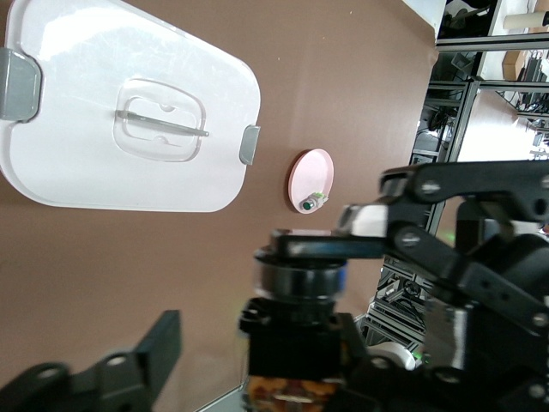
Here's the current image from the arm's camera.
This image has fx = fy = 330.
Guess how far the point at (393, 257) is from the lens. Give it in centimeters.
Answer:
Looks like 12.9 cm.
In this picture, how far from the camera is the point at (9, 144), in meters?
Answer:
The depth is 0.329 m.
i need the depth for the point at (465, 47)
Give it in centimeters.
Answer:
That's 122.0 cm.
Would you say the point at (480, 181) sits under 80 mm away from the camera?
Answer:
Nope
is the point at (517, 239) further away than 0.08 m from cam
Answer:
Yep
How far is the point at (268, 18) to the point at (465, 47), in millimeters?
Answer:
It's about 912 mm.
